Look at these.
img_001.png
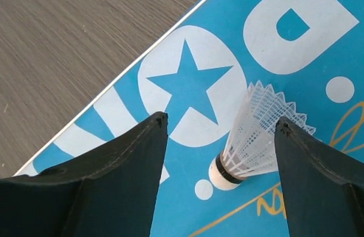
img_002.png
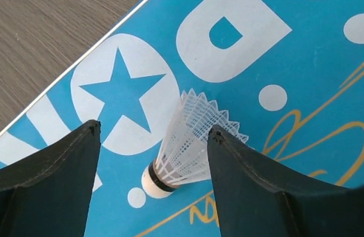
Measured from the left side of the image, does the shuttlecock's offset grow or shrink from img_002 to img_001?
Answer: grow
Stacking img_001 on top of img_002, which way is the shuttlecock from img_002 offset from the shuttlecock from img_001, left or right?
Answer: left
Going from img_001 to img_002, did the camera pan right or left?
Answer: right
